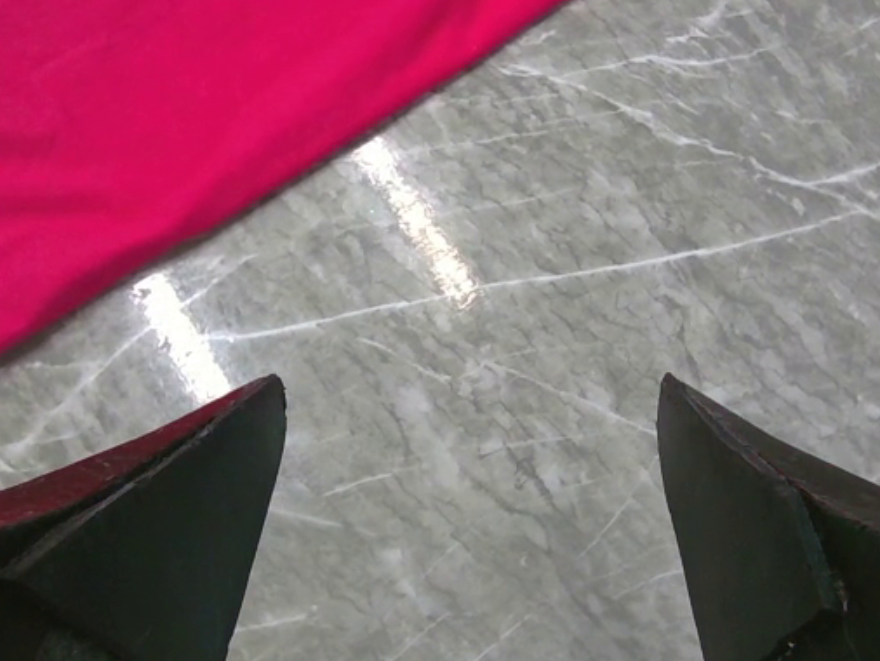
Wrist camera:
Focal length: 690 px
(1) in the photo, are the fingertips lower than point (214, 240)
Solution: yes
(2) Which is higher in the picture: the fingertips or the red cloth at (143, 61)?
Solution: the red cloth at (143, 61)
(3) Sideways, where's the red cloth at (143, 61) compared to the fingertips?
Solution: left: 6.6 inches
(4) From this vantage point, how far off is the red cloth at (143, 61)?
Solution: 13.1 inches
